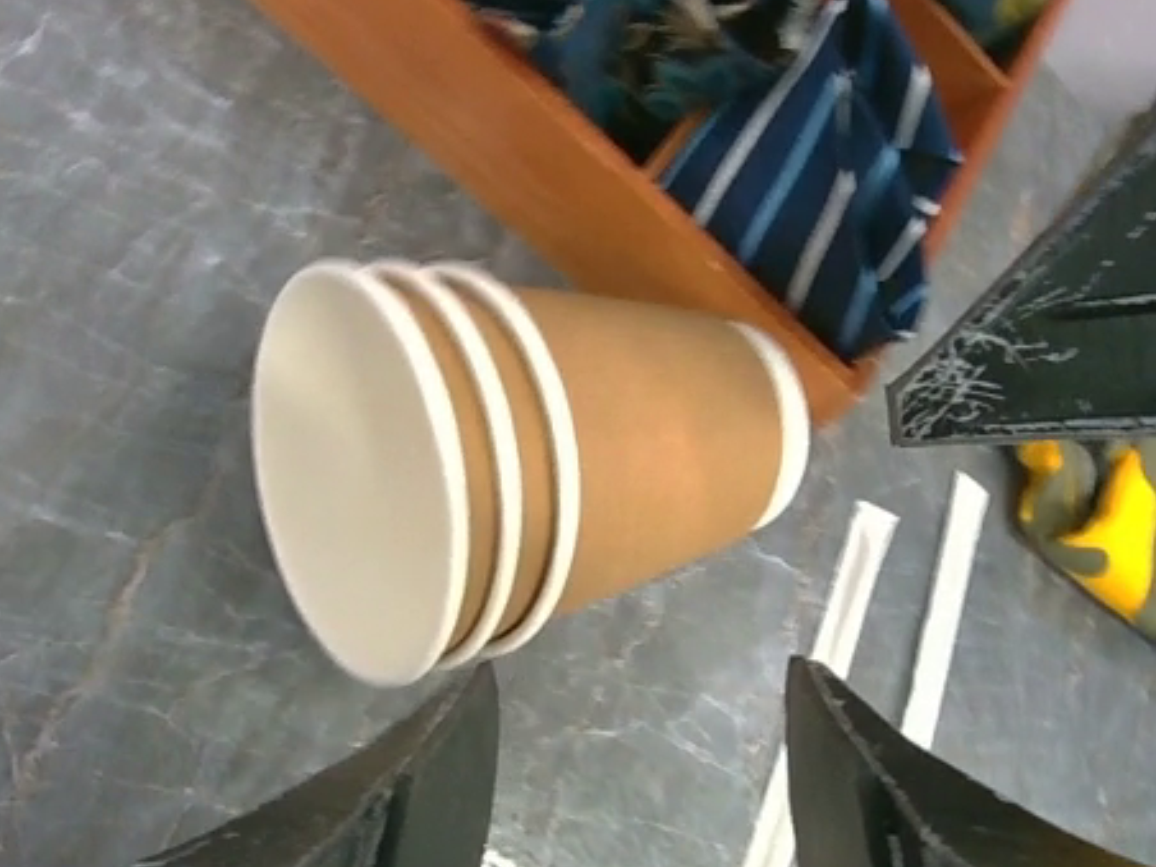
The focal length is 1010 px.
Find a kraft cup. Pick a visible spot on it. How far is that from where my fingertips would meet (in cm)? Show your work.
Where the fingertips would meet: at (637, 687), depth ≈ 14.9 cm
Kraft cup: at (359, 448), depth ≈ 19.2 cm
Forward = object depth − fingertip depth = 19.2 − 14.9 = 4.3 cm
Right of the fingertips ≈ -5.4 cm
Down from the fingertips ≈ -4.0 cm
Straight-line distance = √(forward² + right² + down²) = √(4.3² + (-5.4)² + (-4.0)²) = 8.0 cm
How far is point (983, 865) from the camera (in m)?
0.078
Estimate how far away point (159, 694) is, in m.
0.227
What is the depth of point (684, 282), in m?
0.289
